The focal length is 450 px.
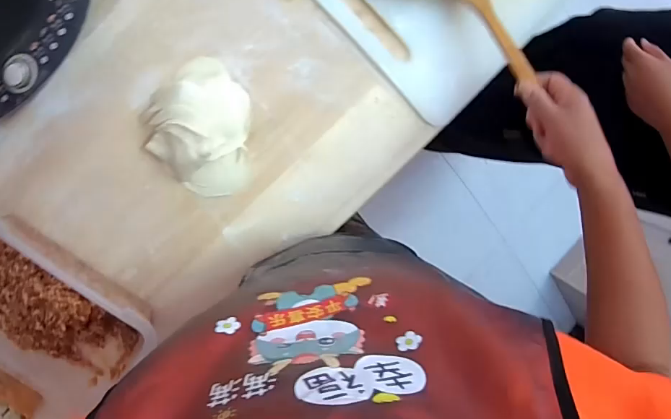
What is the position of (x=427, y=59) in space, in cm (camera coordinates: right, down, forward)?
(11.3, -17.6, 50.1)

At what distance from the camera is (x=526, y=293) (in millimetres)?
1491

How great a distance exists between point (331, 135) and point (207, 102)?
0.153 metres

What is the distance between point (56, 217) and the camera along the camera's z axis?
458 mm

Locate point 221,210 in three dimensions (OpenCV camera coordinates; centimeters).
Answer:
(-13.4, 0.1, 51.2)

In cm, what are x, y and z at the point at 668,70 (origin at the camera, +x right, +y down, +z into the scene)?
(41.9, -16.5, 41.3)

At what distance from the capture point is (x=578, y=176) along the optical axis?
0.390 metres

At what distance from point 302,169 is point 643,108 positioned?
444 mm

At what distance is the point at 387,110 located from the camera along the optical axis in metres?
0.518

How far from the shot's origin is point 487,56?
505 millimetres

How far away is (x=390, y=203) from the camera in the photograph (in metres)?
1.398

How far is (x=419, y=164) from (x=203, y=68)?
1.118 m

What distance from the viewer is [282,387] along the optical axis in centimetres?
23.3

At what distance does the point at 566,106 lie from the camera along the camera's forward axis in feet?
1.317

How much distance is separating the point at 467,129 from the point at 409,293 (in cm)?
63.9

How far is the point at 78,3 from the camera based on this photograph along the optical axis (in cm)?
36.4
